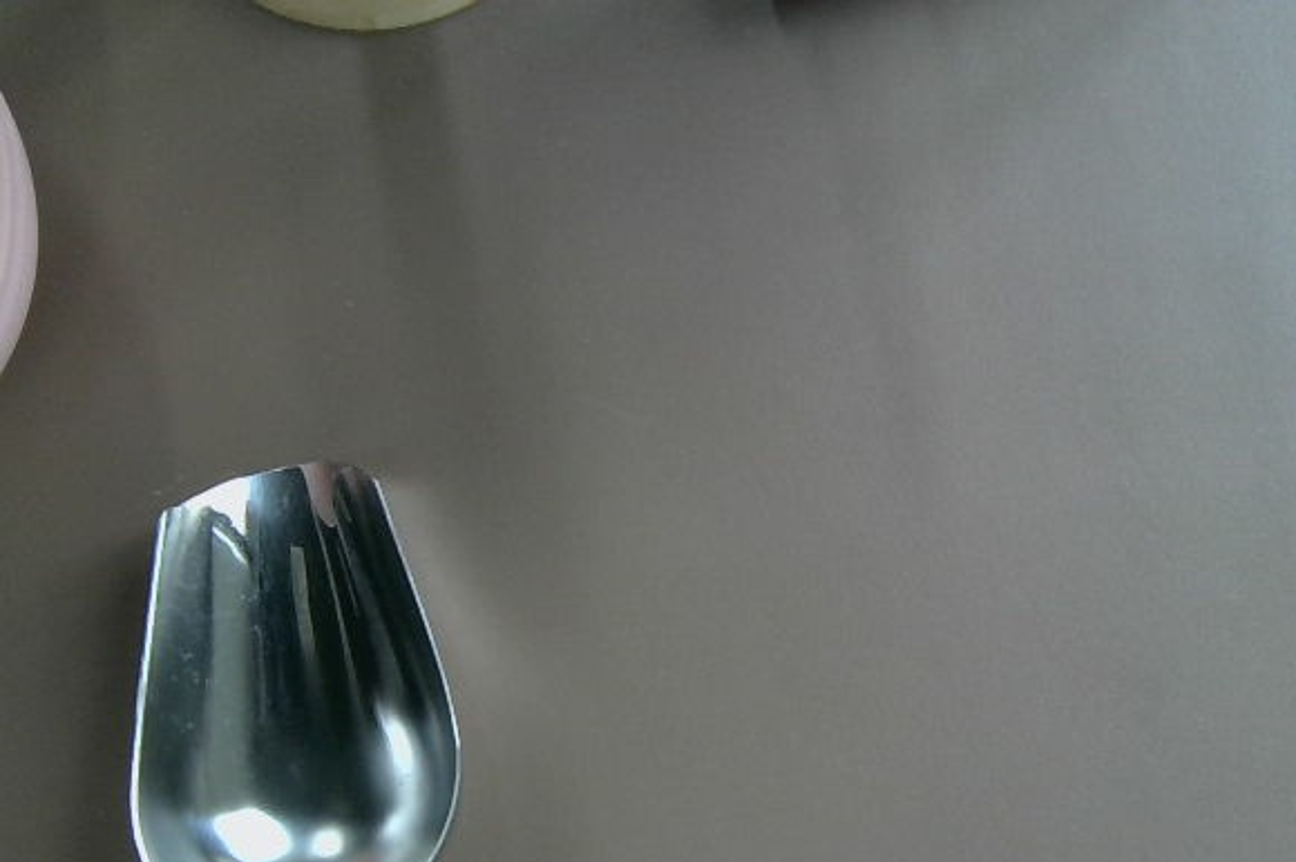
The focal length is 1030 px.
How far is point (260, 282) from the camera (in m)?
0.353
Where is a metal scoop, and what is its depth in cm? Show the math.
Location: (296, 738)
Opposite edges: (132, 767), (456, 767)
Size in pixels = 456 - 132 = 324 px
Real size ~ 9.8 cm
Distance from the camera = focal length * real size / size in pixels = 1030 * 9.8 / 324 = 31.2 cm
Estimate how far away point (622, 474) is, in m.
0.354
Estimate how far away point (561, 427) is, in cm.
35.4
